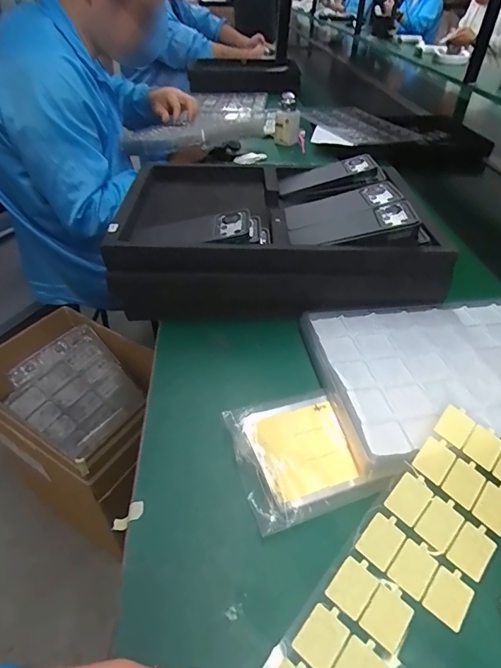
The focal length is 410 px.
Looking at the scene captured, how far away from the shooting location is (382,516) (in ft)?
1.11

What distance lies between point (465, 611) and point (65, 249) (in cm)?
105.7

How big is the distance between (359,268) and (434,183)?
825 millimetres

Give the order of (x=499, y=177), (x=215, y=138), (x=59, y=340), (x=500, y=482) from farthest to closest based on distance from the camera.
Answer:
1. (x=499, y=177)
2. (x=59, y=340)
3. (x=215, y=138)
4. (x=500, y=482)

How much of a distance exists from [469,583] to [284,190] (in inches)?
21.57

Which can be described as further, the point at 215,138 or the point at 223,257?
the point at 215,138

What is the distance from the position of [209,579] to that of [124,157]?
881 millimetres

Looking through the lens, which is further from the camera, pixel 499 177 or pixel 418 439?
pixel 499 177

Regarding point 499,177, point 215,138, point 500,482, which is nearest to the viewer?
point 500,482

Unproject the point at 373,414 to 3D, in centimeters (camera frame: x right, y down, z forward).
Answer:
(12.0, 7.8, 39.9)

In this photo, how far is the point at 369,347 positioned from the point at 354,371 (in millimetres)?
47

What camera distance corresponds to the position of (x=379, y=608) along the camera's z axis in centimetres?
30.0

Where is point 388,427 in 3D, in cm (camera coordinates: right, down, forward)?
(13.0, 8.8, 38.7)

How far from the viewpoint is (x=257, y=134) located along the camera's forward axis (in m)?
1.07

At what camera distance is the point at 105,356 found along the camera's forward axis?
1003 millimetres

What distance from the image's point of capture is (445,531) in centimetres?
33.3

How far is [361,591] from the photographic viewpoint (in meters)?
0.31

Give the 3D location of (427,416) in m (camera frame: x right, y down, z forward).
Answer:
(0.171, 0.079, 0.396)

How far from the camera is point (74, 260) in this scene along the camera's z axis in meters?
1.06

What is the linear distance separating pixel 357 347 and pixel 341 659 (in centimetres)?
29.4

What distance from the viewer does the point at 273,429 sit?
1.291ft

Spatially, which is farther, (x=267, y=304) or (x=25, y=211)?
(x=25, y=211)

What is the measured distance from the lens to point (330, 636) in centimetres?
28.8
